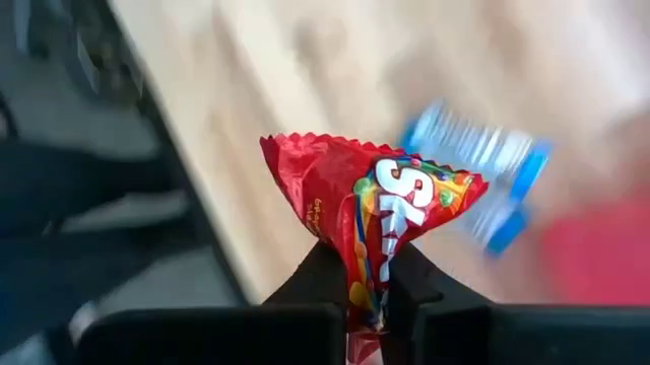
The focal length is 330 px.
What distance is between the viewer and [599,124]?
0.649ft

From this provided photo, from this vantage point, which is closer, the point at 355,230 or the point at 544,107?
the point at 355,230

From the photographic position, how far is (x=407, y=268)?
7.4cm

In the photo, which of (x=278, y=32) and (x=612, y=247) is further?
(x=278, y=32)

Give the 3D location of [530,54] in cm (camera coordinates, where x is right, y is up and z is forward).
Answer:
(12.5, 8.0, 20.5)

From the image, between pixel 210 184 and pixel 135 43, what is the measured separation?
0.151 meters

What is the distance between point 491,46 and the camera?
0.212 meters

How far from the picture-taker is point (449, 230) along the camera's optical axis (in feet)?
0.759

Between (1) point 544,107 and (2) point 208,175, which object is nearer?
(1) point 544,107

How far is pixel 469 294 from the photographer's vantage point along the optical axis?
0.063 m

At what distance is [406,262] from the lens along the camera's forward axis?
77mm

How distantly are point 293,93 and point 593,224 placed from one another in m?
0.222

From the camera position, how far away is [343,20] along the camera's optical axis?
240 millimetres

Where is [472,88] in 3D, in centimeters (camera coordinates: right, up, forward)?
(9.4, 6.2, 21.8)

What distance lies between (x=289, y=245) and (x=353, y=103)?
12.5 centimetres

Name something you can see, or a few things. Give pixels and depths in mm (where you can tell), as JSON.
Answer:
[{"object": "red candy packet", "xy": [376, 207], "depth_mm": 81}, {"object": "blue-and-white packet", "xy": [488, 177]}]

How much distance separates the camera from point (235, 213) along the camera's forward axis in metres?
0.285

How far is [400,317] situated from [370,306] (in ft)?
0.044
